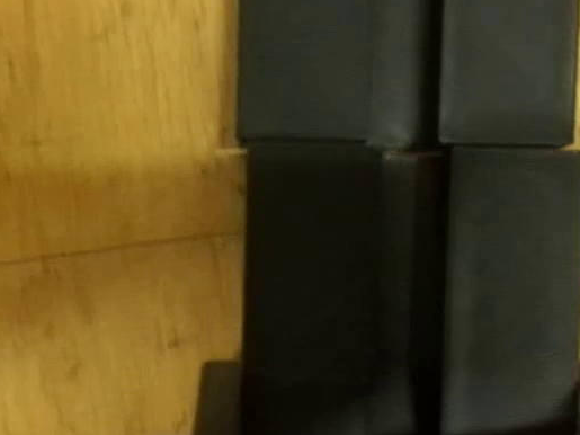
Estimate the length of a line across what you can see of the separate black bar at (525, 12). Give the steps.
Real span ~ 2.3 cm
Endpoints: (443, 9), (578, 14)
Span in pixels = sqrt((578 - 443)**2 + (14 - 9)**2) = 135 px
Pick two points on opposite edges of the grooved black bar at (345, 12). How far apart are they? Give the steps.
Real span ~ 3.4 cm
Endpoints: (240, 11), (432, 14)
Span in pixels = sqrt((432 - 240)**2 + (14 - 11)**2) = 192 px
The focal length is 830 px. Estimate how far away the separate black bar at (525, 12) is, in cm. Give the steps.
Depth = focal length * real span / span in pixels = 830 * 2.3 / 135 = 14.1 cm
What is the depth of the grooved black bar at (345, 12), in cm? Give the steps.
Depth = focal length * real span / span in pixels = 830 * 3.4 / 192 = 14.7 cm
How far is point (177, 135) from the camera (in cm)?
17.0
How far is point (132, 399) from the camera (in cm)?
17.3
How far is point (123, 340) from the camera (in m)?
0.17
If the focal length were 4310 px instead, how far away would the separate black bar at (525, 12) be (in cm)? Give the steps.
Depth = focal length * real span / span in pixels = 4310 * 2.3 / 135 = 73.4 cm
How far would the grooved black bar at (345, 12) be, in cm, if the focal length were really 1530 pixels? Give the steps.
Depth = focal length * real span / span in pixels = 1530 * 3.4 / 192 = 27.1 cm
